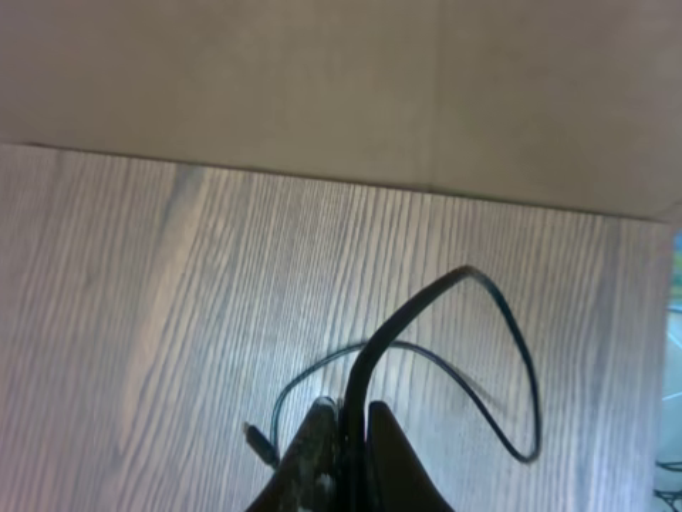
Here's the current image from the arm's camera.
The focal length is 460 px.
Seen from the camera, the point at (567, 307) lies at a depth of 35.1 centimeters.
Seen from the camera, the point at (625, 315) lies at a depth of 34.3 centimeters.
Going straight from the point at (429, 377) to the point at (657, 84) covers 25.7 centimeters.
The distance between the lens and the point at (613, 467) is 33.2 centimeters.
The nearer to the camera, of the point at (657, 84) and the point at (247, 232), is the point at (657, 84).
